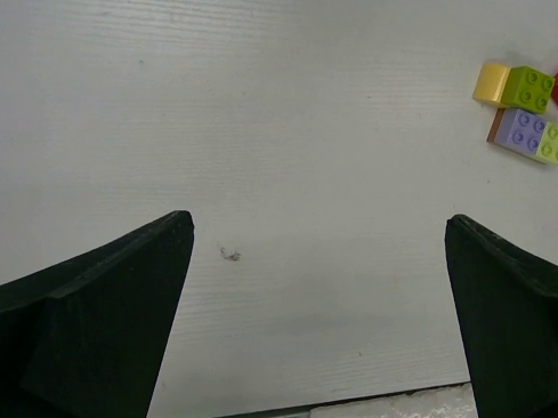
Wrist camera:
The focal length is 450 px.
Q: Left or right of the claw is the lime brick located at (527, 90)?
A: right
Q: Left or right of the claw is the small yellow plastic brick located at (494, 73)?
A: right
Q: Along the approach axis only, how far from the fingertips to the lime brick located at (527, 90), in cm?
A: 19.6 cm
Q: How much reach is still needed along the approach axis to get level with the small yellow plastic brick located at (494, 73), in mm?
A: 223 mm
